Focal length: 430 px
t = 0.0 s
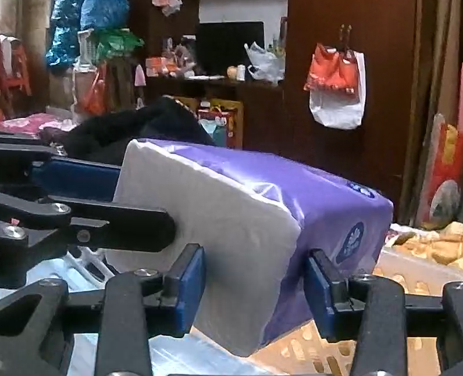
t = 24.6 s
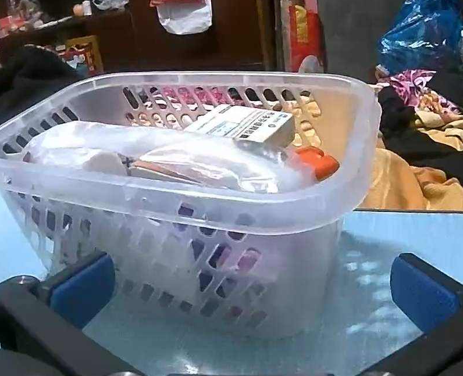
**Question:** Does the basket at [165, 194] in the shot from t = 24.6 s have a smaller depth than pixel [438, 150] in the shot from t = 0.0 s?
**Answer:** yes

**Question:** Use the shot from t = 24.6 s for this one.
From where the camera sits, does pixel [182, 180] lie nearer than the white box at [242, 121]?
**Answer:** yes

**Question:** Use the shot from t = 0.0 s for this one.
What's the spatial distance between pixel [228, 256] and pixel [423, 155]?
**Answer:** 2.45 metres

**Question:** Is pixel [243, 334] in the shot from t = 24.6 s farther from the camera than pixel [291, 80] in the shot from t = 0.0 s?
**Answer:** no

